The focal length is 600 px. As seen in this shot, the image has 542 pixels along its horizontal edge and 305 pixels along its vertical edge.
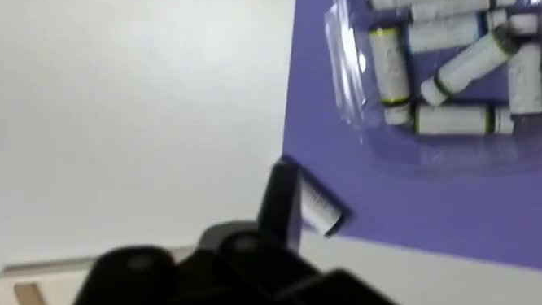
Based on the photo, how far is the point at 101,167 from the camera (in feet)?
1.872

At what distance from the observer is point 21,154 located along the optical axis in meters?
0.588

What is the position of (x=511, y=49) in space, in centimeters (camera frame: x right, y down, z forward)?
(16.7, -7.2, 39.6)

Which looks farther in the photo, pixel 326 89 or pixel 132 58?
pixel 132 58

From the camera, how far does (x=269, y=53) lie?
49.0 cm

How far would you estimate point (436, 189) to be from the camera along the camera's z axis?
0.492 meters

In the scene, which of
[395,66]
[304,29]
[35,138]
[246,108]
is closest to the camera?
[395,66]

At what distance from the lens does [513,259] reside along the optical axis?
0.496 metres

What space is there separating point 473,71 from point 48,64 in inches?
14.27

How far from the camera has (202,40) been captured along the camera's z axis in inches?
19.75

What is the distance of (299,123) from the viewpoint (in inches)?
19.80

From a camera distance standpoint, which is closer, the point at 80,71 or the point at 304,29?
the point at 304,29

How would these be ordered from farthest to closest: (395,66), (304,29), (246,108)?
(246,108), (304,29), (395,66)

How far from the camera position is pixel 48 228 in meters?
0.611

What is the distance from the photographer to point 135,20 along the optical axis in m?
0.511

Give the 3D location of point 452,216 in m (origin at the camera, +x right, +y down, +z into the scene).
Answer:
(0.154, 0.055, 0.497)

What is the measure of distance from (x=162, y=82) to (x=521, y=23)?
29.7 centimetres

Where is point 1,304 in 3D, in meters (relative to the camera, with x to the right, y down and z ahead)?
(-0.256, 0.145, 0.625)

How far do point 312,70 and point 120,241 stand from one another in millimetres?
255

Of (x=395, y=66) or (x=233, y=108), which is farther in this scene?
(x=233, y=108)

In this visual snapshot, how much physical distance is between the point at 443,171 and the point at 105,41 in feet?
1.001

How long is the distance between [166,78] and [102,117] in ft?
0.242
